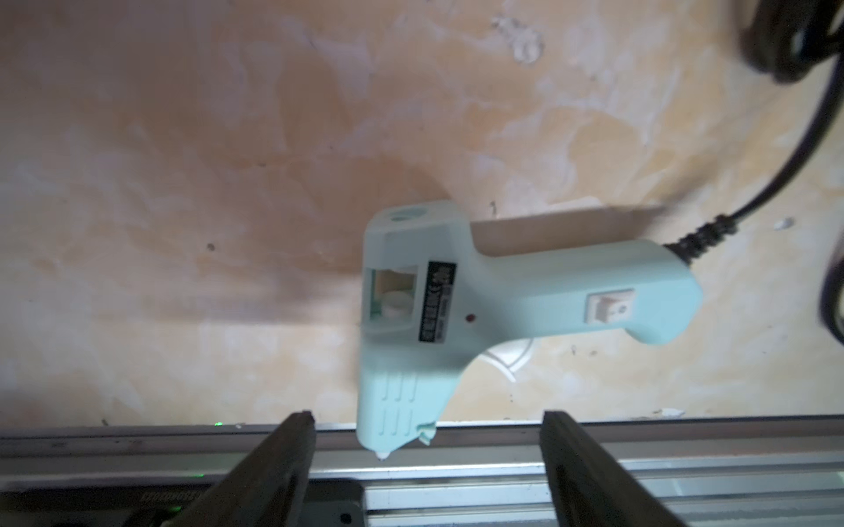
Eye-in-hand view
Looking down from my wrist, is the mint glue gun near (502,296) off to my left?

No

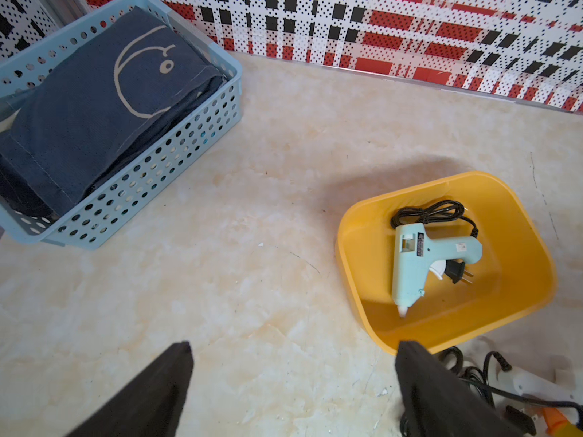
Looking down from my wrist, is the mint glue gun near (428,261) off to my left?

No

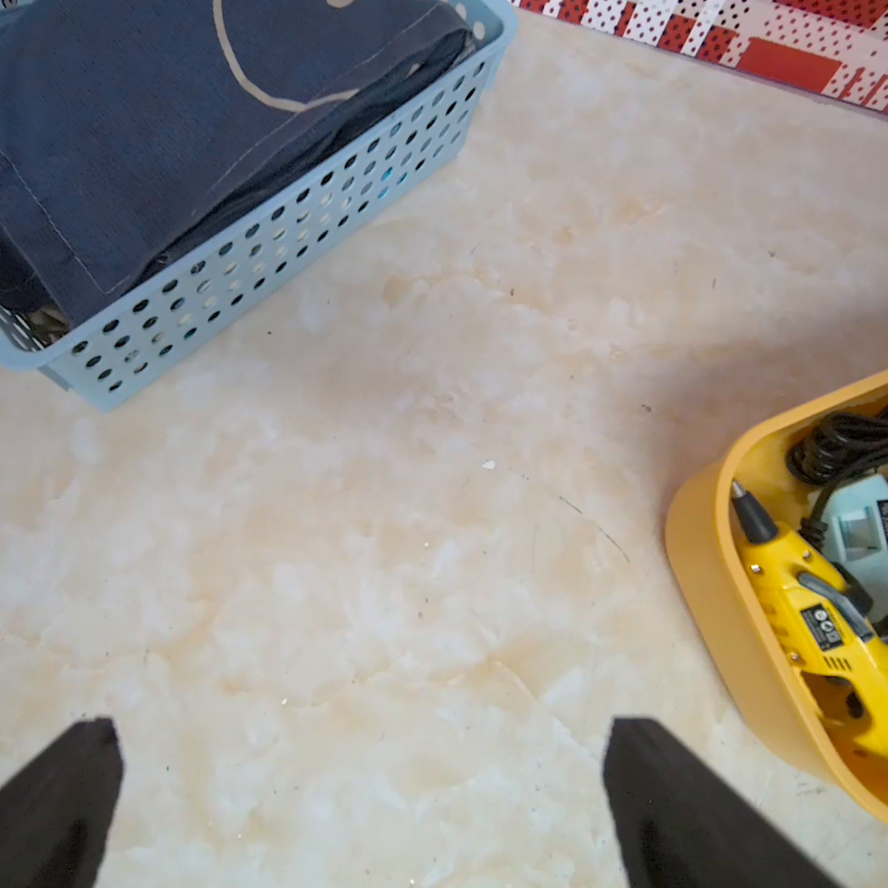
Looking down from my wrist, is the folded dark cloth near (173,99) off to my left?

Yes

